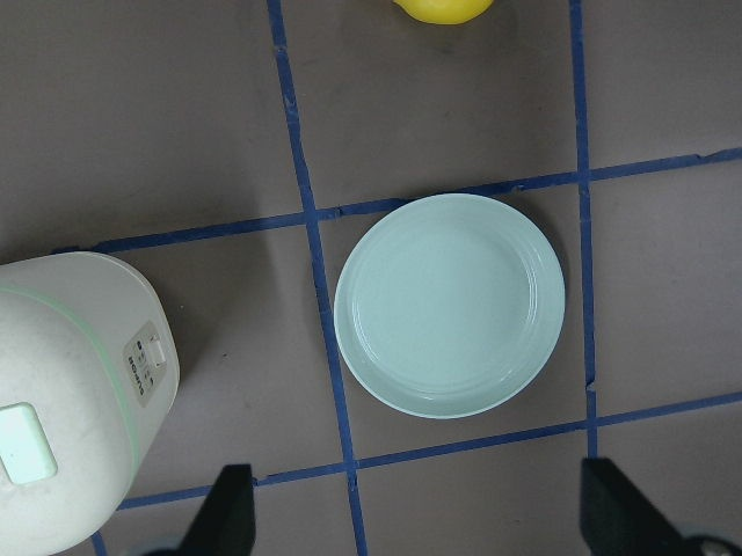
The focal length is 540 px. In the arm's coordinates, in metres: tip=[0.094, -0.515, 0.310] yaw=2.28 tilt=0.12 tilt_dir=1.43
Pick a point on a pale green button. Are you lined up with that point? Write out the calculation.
Pale green button: pixel (27, 456)
Going straight down, the gripper lands at: (360, 283)
Gap right in the image ≈ -0.189 m
Gap up in the image ≈ -0.055 m
Image right, in the arm's axes = (cos(yaw), sin(yaw)) = (cos(2.28), sin(2.28)) = (-0.651, 0.759)
Image up, in the arm's axes = (-sin(yaw), cos(yaw)) = (-0.759, -0.651)
Move = gap right · image right + gap up · image up = -0.189 · (-0.651, 0.759) + (-0.055) · (-0.759, -0.651) = (0.165, -0.108) m
New position = tip + move = (0.094, -0.515) + (0.165, -0.108) = (0.259, -0.623) m
Length of the move = √(0.165² + (-0.108)²) = 0.197 m
Lined up (within 0.02 m)? 0.197 ≥ 0.02, so no
